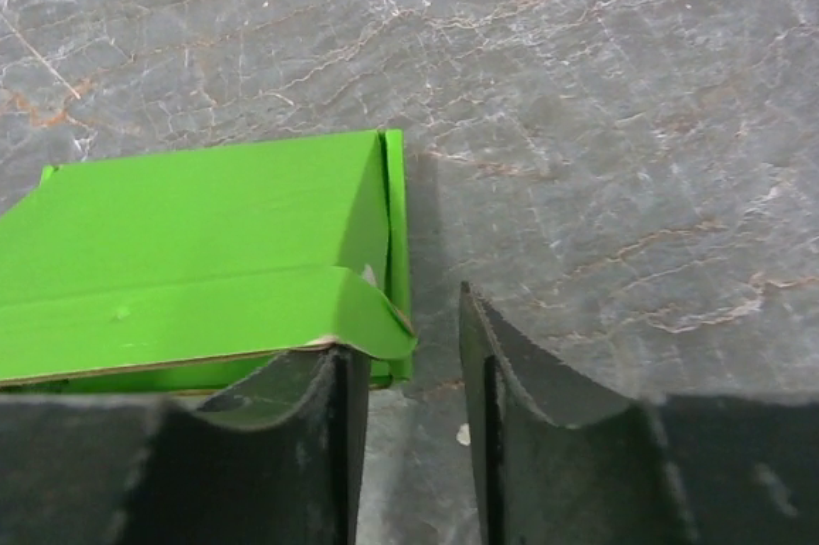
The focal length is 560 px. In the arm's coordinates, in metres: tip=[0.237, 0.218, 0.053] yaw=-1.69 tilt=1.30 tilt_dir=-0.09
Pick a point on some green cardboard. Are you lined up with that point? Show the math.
Green cardboard: pixel (163, 272)
Going straight down, the gripper lands at: (430, 335)
Error right in the image ≈ -0.054 m
Error up in the image ≈ 0.000 m
Image right, in the arm's axes = (cos(yaw), sin(yaw)) = (cos(-1.69), sin(-1.69)) = (-0.119, -0.993)
Image up, in the arm's axes = (-sin(yaw), cos(yaw)) = (0.993, -0.119)
Move = error right × image right + error up × image up = -0.054 × (-0.119, -0.993) + 0.000 × (0.993, -0.119) = (0.006, 0.054) m
Goal = tip + move = (0.237, 0.218) + (0.006, 0.054) = (0.243, 0.272) m
Distance to move = √(0.006² + 0.054²) = 0.054 m
Lined up (within 0.02 m)? 0.054 ≥ 0.02, so no
